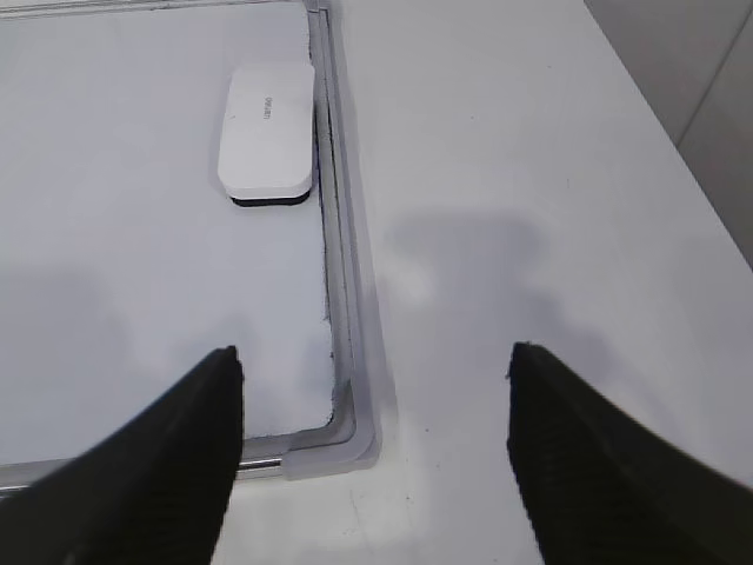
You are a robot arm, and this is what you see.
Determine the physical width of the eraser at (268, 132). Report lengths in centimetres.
Around 6.2 cm.
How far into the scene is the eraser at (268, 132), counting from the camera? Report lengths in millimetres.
Around 390 mm.
